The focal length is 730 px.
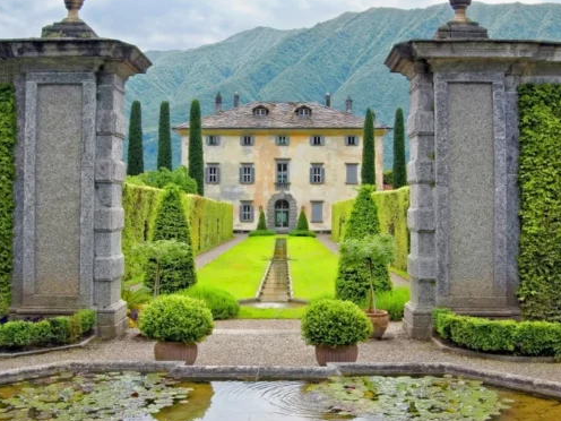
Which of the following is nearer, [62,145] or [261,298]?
[62,145]

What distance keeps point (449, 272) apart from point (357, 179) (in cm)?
4309

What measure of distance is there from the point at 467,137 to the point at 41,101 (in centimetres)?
643

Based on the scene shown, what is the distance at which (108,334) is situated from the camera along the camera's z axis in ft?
36.7

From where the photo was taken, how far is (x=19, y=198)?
11.0 meters

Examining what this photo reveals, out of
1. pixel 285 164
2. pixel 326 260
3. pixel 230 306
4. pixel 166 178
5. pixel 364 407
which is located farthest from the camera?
pixel 285 164

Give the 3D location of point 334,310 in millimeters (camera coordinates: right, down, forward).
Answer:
(677, 1261, 9184)

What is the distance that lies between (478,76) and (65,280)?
272 inches

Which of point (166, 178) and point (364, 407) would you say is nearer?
point (364, 407)

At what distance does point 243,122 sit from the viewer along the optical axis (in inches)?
2167

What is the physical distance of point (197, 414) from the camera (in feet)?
22.8

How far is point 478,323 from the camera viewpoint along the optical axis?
10142 mm

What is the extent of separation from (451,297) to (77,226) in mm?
5735

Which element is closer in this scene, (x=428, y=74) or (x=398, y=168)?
(x=428, y=74)

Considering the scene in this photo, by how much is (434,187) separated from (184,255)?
7428 mm

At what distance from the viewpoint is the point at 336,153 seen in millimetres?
54506

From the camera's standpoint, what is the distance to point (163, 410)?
7.09 metres

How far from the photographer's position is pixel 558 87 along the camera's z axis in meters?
10.9

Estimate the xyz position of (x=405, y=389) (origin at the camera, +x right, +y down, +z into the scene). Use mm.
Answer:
(1327, 1903, 7744)

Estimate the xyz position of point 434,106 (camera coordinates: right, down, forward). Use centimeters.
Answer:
(232, -156, 1092)

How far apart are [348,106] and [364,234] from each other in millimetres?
47434

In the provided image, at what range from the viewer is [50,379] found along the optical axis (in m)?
8.17

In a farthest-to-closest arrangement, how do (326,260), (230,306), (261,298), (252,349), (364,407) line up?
(326,260), (261,298), (230,306), (252,349), (364,407)
